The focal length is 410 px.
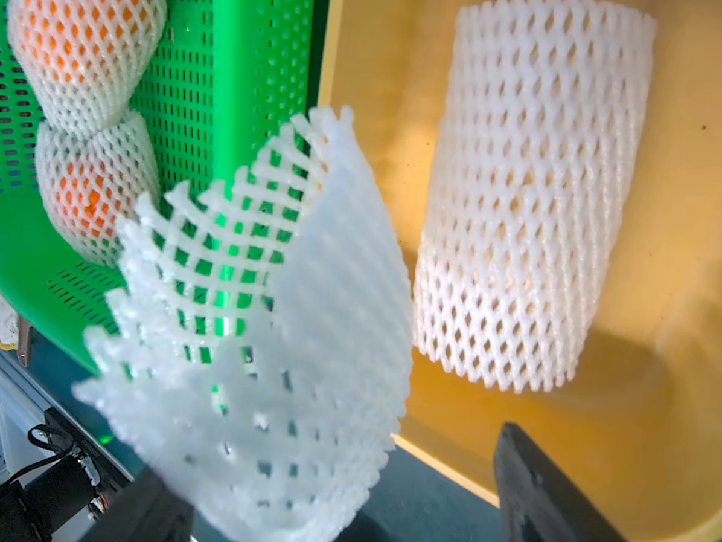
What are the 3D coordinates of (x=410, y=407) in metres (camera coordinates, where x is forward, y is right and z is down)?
(0.195, 0.022, 0.057)

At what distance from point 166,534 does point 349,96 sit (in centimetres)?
14.1

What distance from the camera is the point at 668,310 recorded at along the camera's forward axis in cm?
18.1

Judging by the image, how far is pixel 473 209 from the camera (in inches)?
6.00

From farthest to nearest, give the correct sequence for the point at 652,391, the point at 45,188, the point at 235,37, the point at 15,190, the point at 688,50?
the point at 15,190, the point at 45,188, the point at 652,391, the point at 688,50, the point at 235,37

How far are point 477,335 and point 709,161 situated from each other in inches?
4.15

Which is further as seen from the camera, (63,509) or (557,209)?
(63,509)

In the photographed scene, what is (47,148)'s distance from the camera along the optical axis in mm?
246

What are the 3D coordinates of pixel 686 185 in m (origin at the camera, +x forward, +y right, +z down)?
(0.163, 0.126, -0.032)

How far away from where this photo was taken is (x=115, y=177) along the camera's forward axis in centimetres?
25.3

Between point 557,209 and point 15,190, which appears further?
point 15,190

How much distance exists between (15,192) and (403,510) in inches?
13.91

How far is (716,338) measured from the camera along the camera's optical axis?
0.158 meters

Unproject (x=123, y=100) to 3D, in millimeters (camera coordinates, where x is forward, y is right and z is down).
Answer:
(248, -156, -104)

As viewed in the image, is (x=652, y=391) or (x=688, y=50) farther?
(x=652, y=391)

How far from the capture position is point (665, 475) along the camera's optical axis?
0.157 metres

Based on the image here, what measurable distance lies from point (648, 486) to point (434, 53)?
0.179 m

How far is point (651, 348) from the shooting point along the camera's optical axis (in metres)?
0.188

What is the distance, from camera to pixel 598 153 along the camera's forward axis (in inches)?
5.41

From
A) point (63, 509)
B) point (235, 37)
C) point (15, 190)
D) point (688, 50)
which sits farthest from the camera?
point (63, 509)

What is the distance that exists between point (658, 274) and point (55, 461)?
0.666 m

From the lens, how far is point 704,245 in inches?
6.59

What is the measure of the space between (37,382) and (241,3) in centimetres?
66.7
